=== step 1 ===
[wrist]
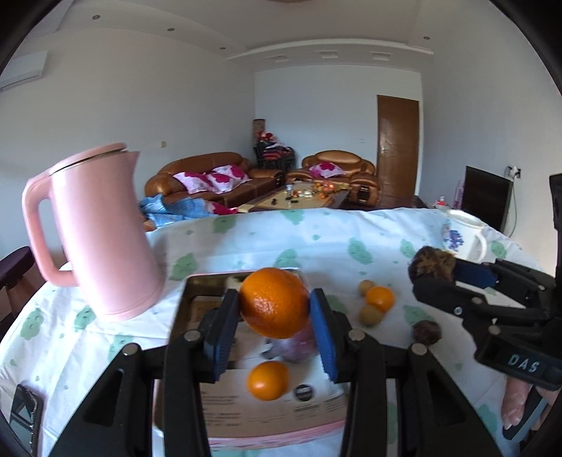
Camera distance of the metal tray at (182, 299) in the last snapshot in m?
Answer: 0.226m.
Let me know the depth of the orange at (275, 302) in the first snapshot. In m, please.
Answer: 0.111m.
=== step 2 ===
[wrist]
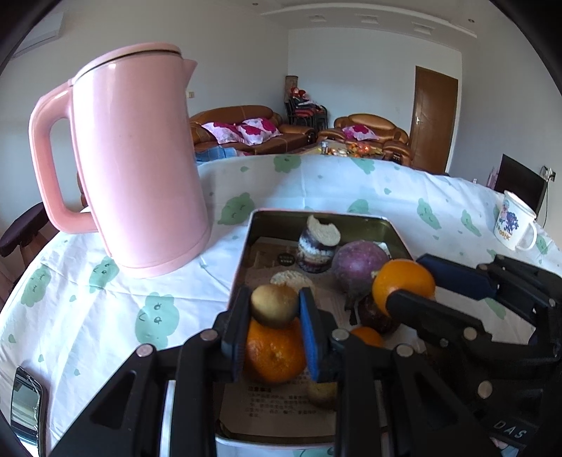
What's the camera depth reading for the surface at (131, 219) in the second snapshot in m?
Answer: 0.169m.
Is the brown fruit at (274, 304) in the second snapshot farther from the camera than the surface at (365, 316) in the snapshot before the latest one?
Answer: No.
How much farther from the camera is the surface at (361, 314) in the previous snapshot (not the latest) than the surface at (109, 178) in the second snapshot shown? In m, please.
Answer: 0.089m.
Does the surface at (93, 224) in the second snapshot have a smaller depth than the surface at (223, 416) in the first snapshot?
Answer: No.
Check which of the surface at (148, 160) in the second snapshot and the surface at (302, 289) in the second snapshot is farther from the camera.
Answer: The surface at (148, 160) in the second snapshot.
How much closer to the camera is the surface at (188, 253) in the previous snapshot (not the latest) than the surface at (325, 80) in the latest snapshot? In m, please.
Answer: 2.925m.
